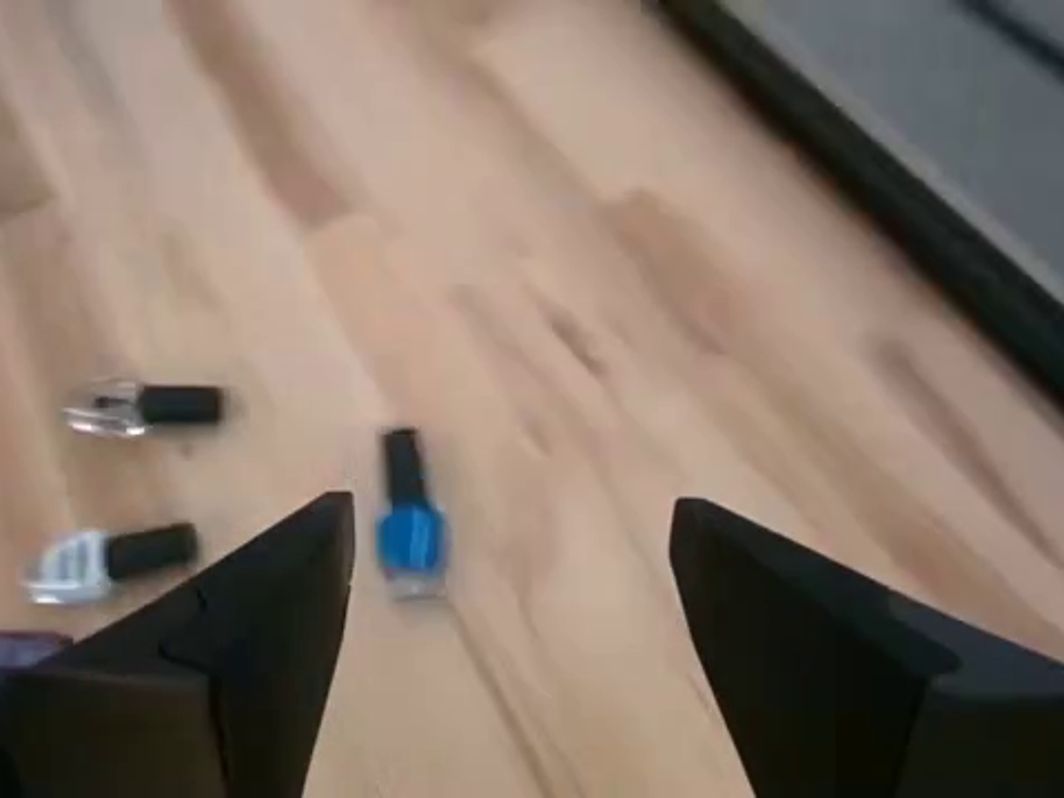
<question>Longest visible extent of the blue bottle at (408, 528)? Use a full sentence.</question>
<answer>The overall length of the blue bottle at (408, 528) works out to 6.5 centimeters.</answer>
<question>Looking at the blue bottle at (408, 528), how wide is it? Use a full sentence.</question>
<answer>The width of the blue bottle at (408, 528) is 2.0 centimeters.</answer>
